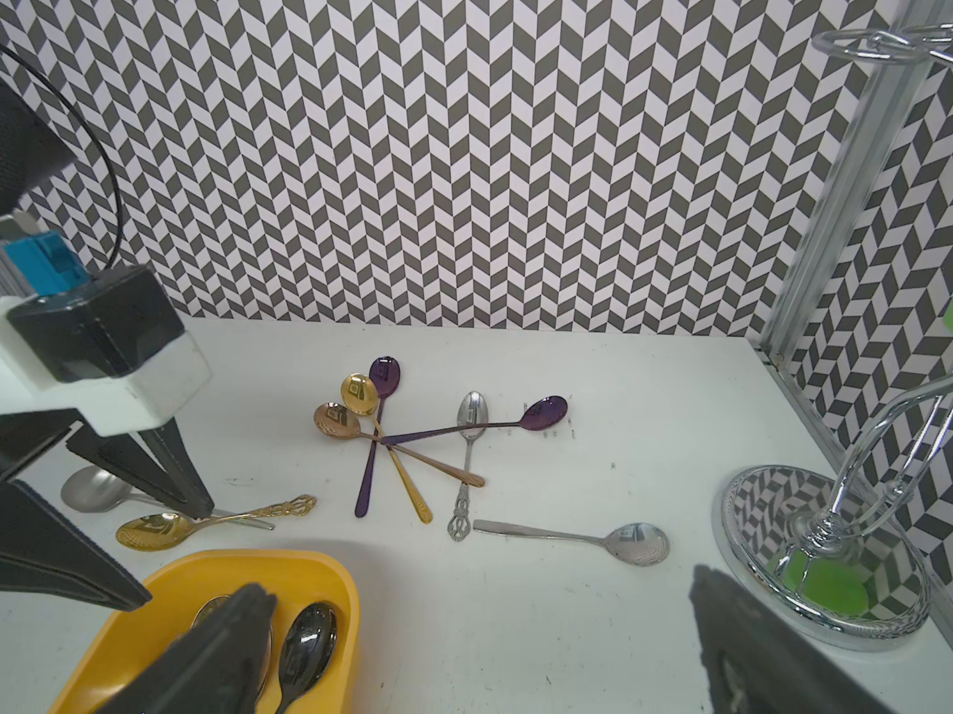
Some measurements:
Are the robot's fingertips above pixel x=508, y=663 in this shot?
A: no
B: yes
B: yes
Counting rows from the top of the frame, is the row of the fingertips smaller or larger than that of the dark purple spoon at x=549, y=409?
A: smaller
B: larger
B: larger
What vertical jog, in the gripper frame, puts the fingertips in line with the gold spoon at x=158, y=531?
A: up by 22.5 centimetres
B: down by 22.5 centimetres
B: down by 22.5 centimetres
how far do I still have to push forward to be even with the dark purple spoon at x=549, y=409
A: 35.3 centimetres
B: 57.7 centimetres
A: 35.3 centimetres
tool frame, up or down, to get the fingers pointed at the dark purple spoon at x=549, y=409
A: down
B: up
A: down
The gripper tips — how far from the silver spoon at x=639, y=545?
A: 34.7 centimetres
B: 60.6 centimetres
A: 34.7 centimetres
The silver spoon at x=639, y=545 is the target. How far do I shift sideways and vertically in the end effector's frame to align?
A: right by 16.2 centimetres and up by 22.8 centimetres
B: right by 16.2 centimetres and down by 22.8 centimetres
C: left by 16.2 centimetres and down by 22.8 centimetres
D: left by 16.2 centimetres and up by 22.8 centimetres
B: right by 16.2 centimetres and down by 22.8 centimetres
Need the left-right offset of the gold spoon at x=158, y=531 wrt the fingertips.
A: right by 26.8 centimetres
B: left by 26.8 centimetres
B: left by 26.8 centimetres
